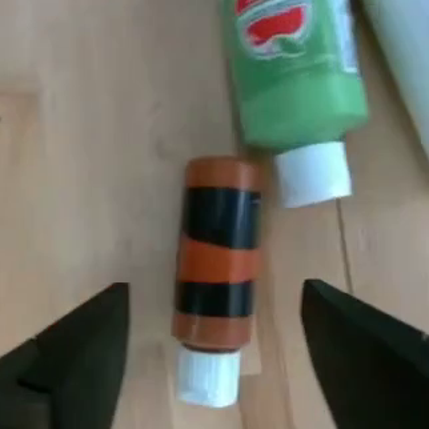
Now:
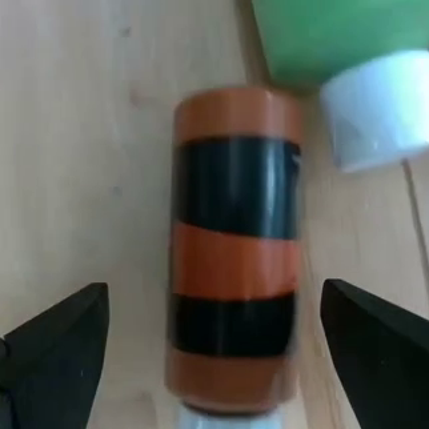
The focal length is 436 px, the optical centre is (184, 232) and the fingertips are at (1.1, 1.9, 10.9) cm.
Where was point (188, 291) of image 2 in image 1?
[188, 277]
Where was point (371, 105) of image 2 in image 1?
[302, 173]
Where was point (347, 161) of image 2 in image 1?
[288, 203]
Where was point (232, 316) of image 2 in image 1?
[213, 293]
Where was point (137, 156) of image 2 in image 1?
[160, 189]
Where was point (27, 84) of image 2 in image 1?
[90, 139]
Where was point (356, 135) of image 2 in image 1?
[293, 189]
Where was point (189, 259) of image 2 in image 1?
[189, 258]
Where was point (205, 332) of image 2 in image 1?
[197, 301]
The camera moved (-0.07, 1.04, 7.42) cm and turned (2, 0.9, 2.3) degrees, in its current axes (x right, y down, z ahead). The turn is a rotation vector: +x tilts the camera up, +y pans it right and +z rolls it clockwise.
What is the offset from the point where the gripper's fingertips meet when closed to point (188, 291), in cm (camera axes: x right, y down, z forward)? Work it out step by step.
Match in image 1: (188, 277)
Lens distortion: small
With the camera's turn undone = (188, 277) rotated by (-2, -0.9, -2.3) degrees = (183, 292)
Shift in x = 183 − 188 = -5 px, too small to triangulate
Estimated depth ≈ 10.3 cm
Right of the camera = (x − centre x) × depth / focal length = (188 − 184) × 10.3 / 436 = 0.1 cm
Down from the camera = (y − centre y) × depth / focal length = (291 − 232) × 10.3 / 436 = 1.4 cm
From the fingertips = (right, down, depth) − fingertips = (0.1, 1.4, 10.3) − (1.1, 1.9, 10.9) = (-1.0, -0.5, -0.6) cm
Would closing now pinch that exact spot? yes
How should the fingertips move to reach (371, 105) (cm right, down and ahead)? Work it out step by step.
Match in image 1: (302, 173)
Lens distortion: small
With the camera's turn undone = (302, 173) rotated by (-2, -0.9, -2.3) degrees = (292, 184)
Shift in x = 292 − 371 = -79 px
Pixels from centre = 292 − 184 = 108 px
Depth = (focal length × move right − pixels from centre × move ahead) / shift = (436 × (-0.07) − 108 × 7.42) / (-79) = (-30.52 − 801.36) / (-79) = -831.88 / (-79) = 10.5 cm
Right of the camera = (x − centre x) × depth / focal length = (371 − 184) × 10.5 / 436 = 4.5 cm
Down from the camera = (y − centre y) × depth / focal length = (105 − 232) × 10.5 / 436 = -3.1 cm
From the fingertips = (right, down, depth) − fingertips = (4.5, -3.1, 10.5) − (1.1, 1.9, 10.9) = (3.4, -5.0, -0.4) cm
Would closing now pinch that exact spot? no
